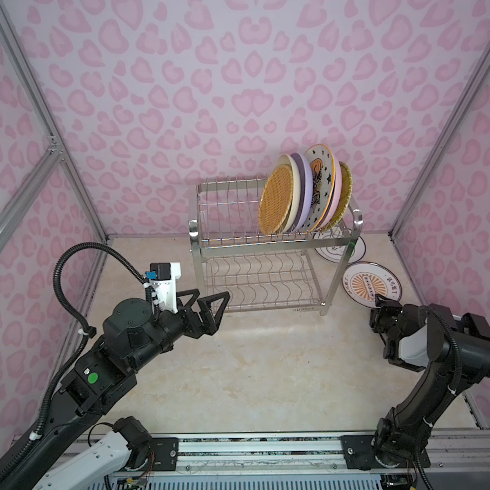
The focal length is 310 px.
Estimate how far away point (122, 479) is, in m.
0.723
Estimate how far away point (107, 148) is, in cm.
98.0
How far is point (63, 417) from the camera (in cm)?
42.7
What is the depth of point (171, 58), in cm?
80.5
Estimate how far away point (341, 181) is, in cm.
68.6
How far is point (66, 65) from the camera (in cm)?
80.0
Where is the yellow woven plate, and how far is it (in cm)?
(347, 194), 70.0 cm
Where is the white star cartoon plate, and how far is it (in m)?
(321, 158), 0.742 m
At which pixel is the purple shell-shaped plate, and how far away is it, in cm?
(306, 181), 67.6 cm
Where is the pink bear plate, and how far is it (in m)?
(337, 197), 0.680 m
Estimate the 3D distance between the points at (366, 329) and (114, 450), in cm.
76.8
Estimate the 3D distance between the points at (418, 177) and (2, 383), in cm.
137.9
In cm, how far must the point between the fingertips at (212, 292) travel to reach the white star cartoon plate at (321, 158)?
42.1
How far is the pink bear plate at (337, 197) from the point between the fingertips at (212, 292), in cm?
34.7
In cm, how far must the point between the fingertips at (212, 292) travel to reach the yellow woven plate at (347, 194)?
38.1
